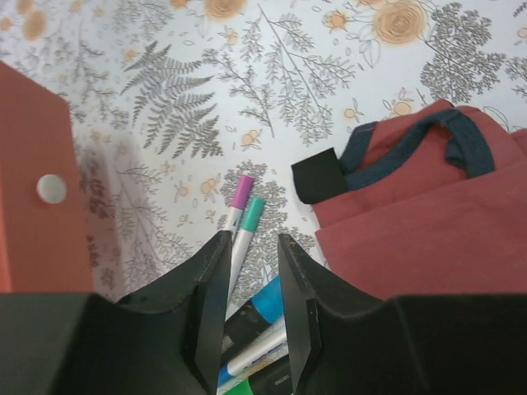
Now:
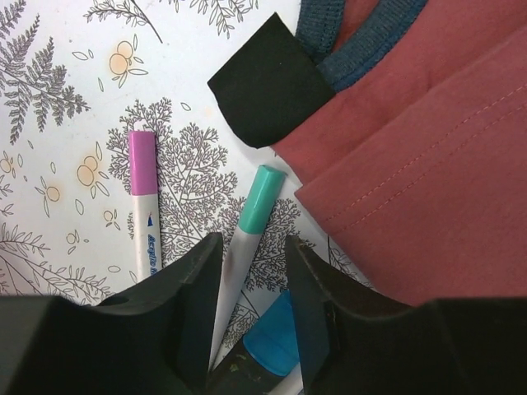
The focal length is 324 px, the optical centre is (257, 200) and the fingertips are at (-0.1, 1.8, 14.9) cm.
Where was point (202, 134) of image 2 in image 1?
[277, 188]
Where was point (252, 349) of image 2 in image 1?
[255, 303]
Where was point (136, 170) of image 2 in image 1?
[237, 194]
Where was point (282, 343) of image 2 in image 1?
[271, 299]
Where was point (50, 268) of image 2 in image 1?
[162, 231]
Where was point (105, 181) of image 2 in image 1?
[215, 194]
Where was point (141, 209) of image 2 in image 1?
[233, 215]
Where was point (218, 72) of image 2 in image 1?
[298, 163]
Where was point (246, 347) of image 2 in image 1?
[254, 302]
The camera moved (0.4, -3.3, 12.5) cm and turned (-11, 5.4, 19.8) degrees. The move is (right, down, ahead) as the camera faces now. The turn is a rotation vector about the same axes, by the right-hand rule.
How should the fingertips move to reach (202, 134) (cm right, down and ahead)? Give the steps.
Match in image 1: (277, 188)
Lens distortion: small
Without the rotation = (277, 188) rotated by (11, -5.4, -19.8) degrees = (231, 125)
Disparity in x = 231 - 202 = 29 px
Pixels from centre = 231 - 257 = -26 px
Depth = (focal length * move right - pixels from centre * move ahead) / disparity = (324 * 0.4 - (-26) * 12.5) / 29 = (129.6 - (-325)) / 29 = 454.6 / 29 = 15.7 cm
Right of the camera = (x - centre x) * depth / focal length = (202 - 257) * 15.7 / 324 = -2.7 cm
Down from the camera = (y - centre y) * depth / focal length = (134 - 200) * 15.7 / 324 = -3.2 cm
From the fingertips = (right, down, depth) - fingertips = (-2.7, -3.2, 15.7) - (-0.1, 1.8, 14.9) = (-2.6, -5.0, 0.8) cm
Between the fingers? no
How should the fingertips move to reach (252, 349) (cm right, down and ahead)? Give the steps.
Match in image 1: (255, 303)
Lens distortion: small
Without the rotation = (255, 303) rotated by (11, -5.4, -19.8) degrees = (249, 239)
Disparity in y = 239 - 349 = -110 px
Pixels from centre = 239 - 200 = 39 px
Depth = (focal length * move down - pixels from centre * move ahead) / disparity = (324 * (-3.3) - 39 * 12.5) / (-110) = (-1069.2 - 487.5) / (-110) = -1556.7 / (-110) = 14.2 cm
Right of the camera = (x - centre x) * depth / focal length = (252 - 257) * 14.2 / 324 = -0.2 cm
Down from the camera = (y - centre y) * depth / focal length = (349 - 200) * 14.2 / 324 = 6.5 cm
From the fingertips = (right, down, depth) - fingertips = (-0.2, 6.5, 14.2) - (-0.1, 1.8, 14.9) = (-0.1, 4.7, -0.7) cm
Between the fingers? no
